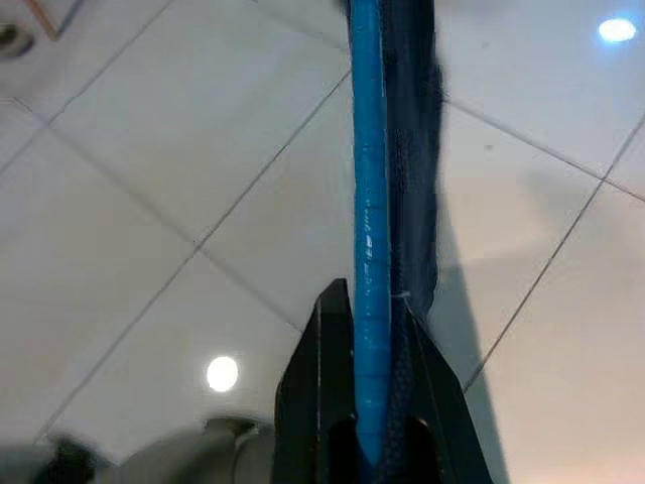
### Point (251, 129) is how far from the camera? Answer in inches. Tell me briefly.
Somewhere near 35.1 inches.

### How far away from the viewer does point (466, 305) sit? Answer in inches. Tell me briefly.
I'd say 27.5 inches.

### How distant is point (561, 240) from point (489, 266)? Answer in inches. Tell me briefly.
Roughly 5.3 inches in a straight line.

